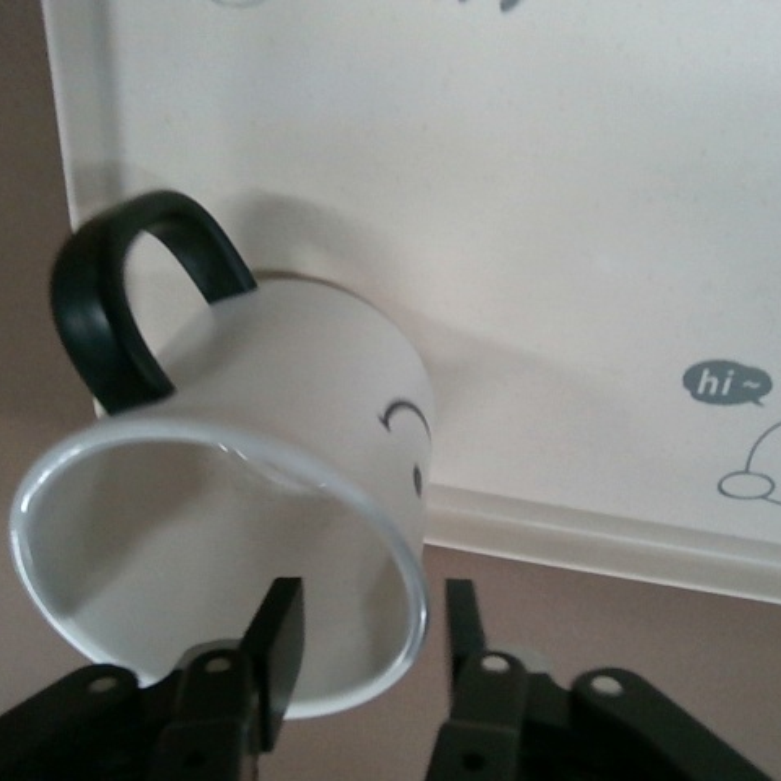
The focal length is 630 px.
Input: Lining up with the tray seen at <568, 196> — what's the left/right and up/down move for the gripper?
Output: 5.3 cm right and 11.6 cm up
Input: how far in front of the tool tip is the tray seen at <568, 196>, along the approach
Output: 1.7 cm
